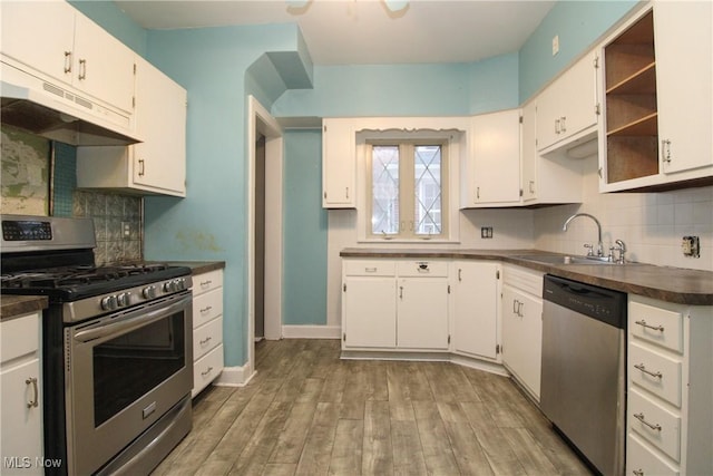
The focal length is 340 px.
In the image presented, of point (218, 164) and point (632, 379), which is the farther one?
point (218, 164)

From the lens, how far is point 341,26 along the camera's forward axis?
2643 mm

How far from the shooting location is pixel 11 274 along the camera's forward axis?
153 cm

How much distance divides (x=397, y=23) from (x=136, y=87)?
187cm

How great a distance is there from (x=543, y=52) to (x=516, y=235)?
5.26 feet

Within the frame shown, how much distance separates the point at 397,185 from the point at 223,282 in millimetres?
1983

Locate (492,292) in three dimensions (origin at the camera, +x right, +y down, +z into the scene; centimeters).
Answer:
(108, 43, 270)

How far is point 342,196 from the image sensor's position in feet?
10.6

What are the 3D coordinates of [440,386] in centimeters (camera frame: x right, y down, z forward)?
(61, 107, 247)

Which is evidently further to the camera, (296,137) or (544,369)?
(296,137)

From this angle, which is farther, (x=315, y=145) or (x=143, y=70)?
(x=315, y=145)

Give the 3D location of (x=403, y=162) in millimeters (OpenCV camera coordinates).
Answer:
(496, -794, 3592)

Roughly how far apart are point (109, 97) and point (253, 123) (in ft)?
3.28

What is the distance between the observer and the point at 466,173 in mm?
3270

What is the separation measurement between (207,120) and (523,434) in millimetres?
2886

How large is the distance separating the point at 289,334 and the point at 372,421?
1.82 m

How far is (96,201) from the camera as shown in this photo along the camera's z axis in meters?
2.20

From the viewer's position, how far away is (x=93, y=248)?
2.01 meters

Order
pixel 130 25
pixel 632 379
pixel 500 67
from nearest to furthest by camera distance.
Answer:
pixel 632 379
pixel 130 25
pixel 500 67

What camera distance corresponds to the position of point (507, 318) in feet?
8.40

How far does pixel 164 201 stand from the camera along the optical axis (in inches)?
101

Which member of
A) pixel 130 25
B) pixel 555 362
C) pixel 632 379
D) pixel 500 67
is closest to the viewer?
pixel 632 379

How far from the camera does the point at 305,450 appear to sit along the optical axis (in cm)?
173
